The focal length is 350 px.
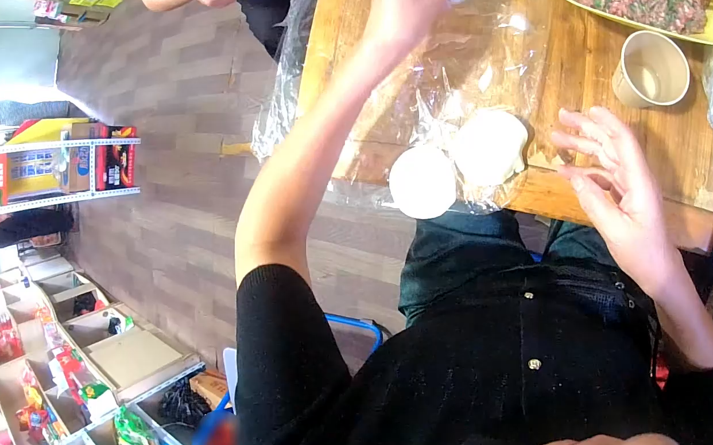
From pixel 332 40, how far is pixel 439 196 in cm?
26.6

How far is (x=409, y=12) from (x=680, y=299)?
35.3cm

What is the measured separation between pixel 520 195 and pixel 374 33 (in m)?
0.234

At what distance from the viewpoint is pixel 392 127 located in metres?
0.419

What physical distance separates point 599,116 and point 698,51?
256 millimetres

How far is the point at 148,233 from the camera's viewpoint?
5.898 feet

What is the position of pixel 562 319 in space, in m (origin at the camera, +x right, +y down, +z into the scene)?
(0.197, 0.093, 0.290)

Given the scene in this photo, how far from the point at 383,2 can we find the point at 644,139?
312 mm

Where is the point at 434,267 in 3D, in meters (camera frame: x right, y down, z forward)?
(0.113, 0.066, 0.507)

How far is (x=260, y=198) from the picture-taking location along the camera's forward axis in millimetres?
332

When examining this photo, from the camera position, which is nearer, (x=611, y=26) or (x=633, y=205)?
(x=633, y=205)

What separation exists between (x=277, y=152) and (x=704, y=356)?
1.594 ft

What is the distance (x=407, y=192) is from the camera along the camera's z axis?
0.409 metres

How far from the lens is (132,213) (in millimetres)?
1871

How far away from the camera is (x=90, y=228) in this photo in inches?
87.04

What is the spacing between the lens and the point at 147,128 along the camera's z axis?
1.762m

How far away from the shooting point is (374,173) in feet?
1.446

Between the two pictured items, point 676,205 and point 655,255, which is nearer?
point 655,255

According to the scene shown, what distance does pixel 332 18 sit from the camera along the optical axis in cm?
44.7

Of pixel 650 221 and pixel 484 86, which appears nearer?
pixel 650 221

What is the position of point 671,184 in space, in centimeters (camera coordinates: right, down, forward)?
(34.5, -5.0, 27.4)
